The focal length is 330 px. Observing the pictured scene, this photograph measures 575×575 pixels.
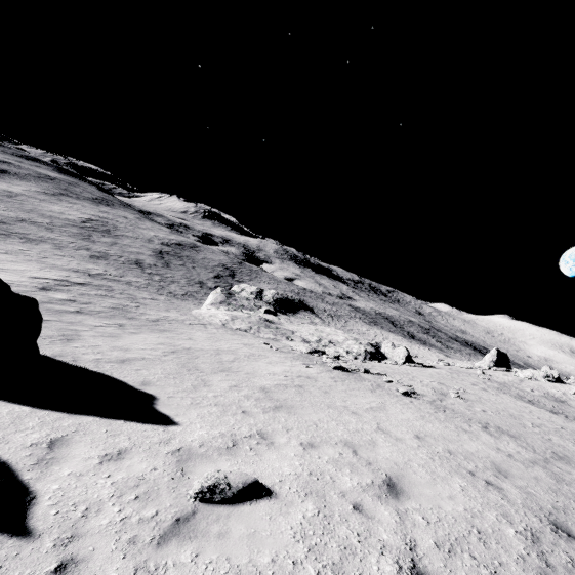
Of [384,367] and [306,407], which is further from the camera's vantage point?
[384,367]

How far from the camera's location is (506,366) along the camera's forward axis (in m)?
39.0

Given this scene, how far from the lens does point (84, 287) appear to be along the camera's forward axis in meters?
29.3

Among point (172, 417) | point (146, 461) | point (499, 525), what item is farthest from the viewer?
point (172, 417)

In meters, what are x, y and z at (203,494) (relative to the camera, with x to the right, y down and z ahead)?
(-1.25, 3.07, 4.73)

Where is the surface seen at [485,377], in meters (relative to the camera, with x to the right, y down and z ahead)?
(17.28, 8.04, 29.58)

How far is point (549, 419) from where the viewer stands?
17.7m

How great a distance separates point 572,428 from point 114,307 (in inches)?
1111

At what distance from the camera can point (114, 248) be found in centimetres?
6235

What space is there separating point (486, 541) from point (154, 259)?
6877 centimetres

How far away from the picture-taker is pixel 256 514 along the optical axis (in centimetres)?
468

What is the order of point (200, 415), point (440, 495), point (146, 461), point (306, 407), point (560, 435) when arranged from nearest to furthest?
point (146, 461) < point (440, 495) < point (200, 415) < point (306, 407) < point (560, 435)

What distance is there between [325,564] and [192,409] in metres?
5.23

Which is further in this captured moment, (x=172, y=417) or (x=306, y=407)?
(x=306, y=407)

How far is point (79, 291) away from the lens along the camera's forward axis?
2646cm

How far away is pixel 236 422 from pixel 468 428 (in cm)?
901

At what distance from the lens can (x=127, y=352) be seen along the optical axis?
12.7 meters

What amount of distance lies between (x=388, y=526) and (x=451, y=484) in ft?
9.16

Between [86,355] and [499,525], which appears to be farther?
[86,355]

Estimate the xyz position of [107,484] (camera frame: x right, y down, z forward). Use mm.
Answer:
(-2661, 2905, 4643)

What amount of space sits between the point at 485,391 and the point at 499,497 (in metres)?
18.8

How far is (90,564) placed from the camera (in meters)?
3.29

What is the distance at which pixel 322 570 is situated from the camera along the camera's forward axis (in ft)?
12.8
